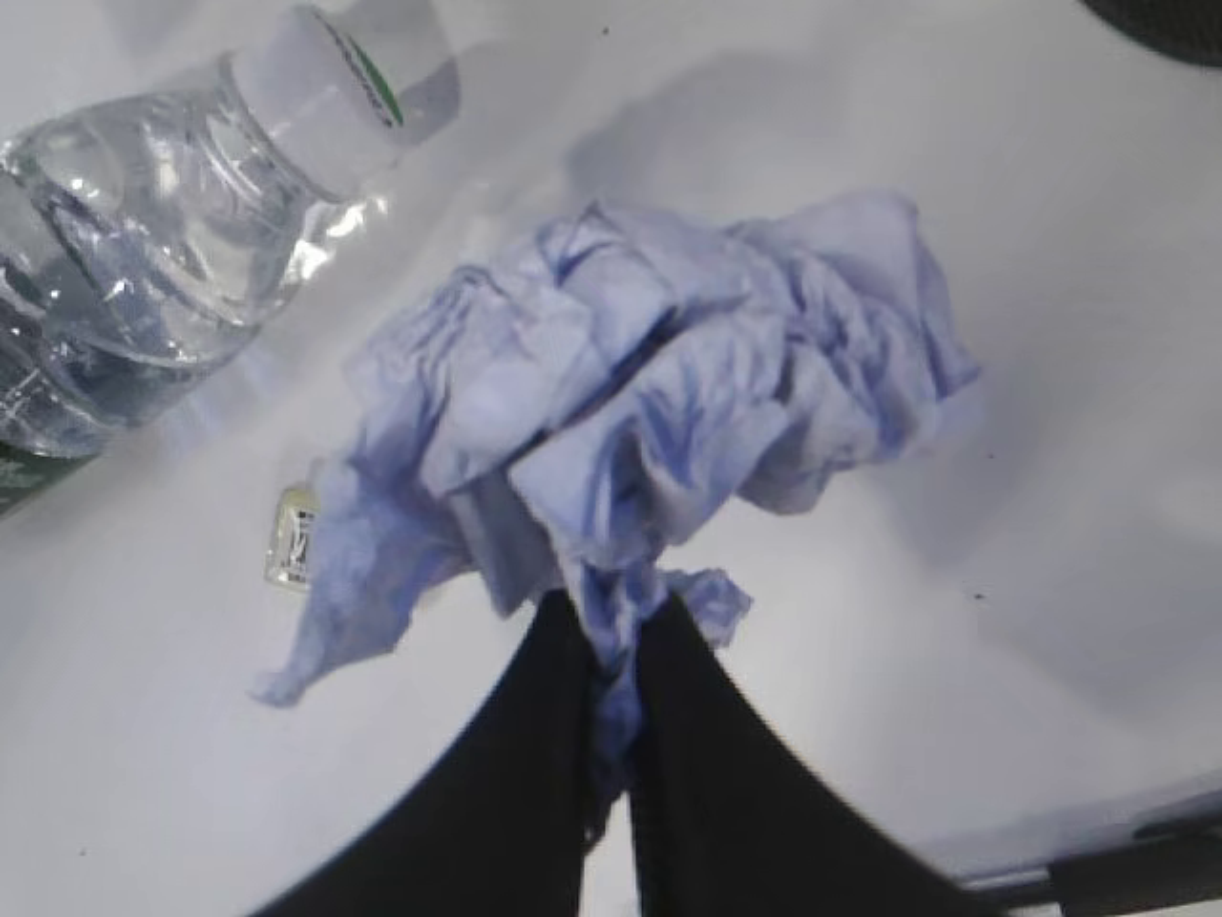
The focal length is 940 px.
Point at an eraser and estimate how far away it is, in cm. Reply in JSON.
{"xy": [293, 533], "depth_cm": 20.4}
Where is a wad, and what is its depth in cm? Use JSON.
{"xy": [669, 383], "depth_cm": 9.6}
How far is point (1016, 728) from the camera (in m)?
0.176
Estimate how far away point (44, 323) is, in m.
0.180
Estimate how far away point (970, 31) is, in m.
0.176
